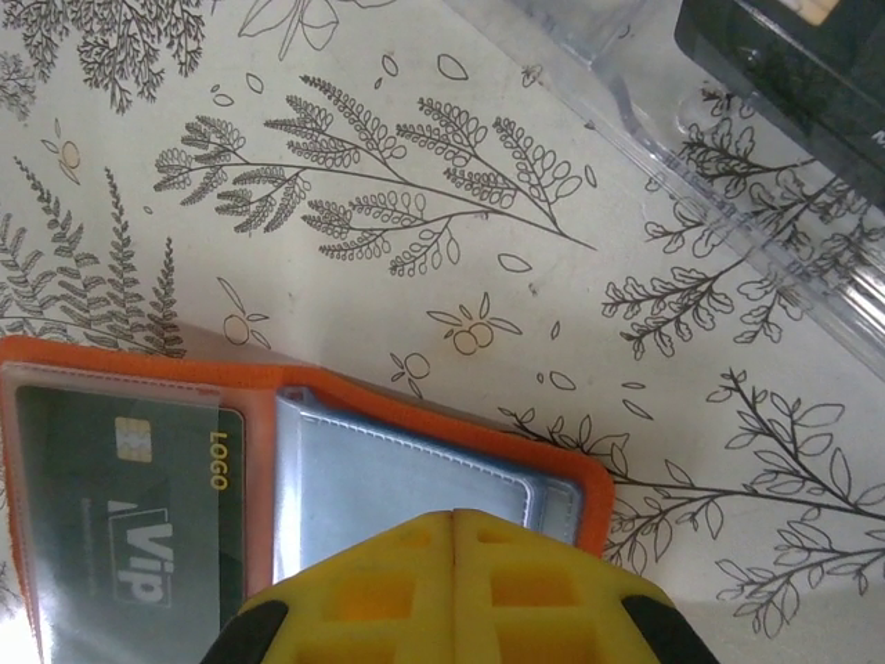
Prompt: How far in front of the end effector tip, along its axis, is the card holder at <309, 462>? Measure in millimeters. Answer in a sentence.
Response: The forward distance from the fingertips along the approach axis to the card holder at <309, 462> is 30 millimeters.

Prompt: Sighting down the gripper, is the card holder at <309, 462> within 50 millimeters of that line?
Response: Yes.

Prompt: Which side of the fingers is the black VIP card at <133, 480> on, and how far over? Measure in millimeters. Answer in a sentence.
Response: The arm's lateral step to align the jaws with the black VIP card at <133, 480> is 77 millimeters to the left.

